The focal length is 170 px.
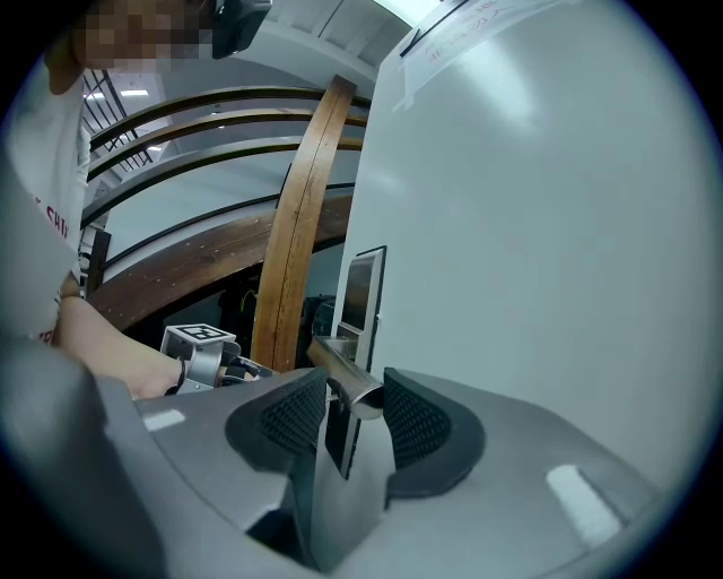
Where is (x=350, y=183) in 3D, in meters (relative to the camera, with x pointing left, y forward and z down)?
(0.143, 2.361, -1.605)

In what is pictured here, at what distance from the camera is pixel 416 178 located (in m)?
0.189

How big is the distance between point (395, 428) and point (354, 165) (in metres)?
3.037

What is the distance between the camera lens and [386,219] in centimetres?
22.9

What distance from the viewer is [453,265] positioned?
0.136 m

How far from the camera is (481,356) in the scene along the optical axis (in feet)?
0.341

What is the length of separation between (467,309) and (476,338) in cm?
2.4

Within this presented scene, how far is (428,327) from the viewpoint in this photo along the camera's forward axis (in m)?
0.149

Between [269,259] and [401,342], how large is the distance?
1.649 feet

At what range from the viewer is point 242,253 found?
58.3 cm

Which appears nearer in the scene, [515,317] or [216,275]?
[515,317]

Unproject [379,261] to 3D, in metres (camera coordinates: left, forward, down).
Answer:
(-0.024, 0.217, -0.035)

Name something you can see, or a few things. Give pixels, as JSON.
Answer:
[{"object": "handle", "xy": [338, 365]}]

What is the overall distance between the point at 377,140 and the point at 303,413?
44.1 centimetres

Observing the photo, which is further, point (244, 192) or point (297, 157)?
point (244, 192)

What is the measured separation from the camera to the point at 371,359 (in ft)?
0.649

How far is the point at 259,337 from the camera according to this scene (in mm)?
494
